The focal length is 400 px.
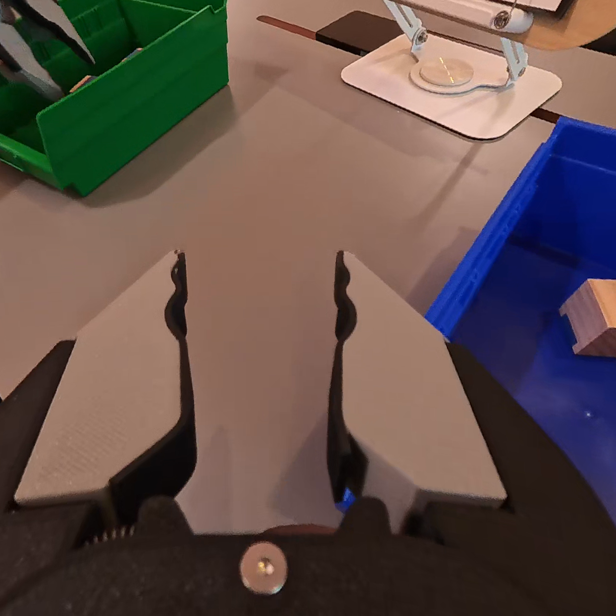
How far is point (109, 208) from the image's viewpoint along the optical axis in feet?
1.31

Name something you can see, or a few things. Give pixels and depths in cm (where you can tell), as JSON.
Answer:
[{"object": "blue bin", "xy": [508, 239]}, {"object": "white stand", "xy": [454, 98], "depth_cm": 48.8}, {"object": "grey table", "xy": [250, 176], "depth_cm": 42.3}, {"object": "green bin", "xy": [141, 104], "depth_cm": 41.1}]

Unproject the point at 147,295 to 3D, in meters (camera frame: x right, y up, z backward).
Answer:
(-0.043, 0.004, -0.103)

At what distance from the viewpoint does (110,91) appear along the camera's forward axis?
0.37 metres

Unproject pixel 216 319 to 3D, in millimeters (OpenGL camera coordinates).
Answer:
(-78, -9, -327)

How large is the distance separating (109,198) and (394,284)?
308 mm

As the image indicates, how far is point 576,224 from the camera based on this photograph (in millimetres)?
341

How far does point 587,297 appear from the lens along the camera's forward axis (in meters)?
0.30

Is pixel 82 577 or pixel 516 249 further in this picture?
pixel 516 249

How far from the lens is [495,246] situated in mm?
301

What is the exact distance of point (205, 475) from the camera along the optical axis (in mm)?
263

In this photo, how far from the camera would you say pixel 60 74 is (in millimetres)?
489

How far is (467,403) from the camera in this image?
82mm

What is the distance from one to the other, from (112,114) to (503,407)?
44.3 cm

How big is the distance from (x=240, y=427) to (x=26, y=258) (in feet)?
0.90

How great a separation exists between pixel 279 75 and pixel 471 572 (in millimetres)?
603

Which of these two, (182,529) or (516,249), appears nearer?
(182,529)
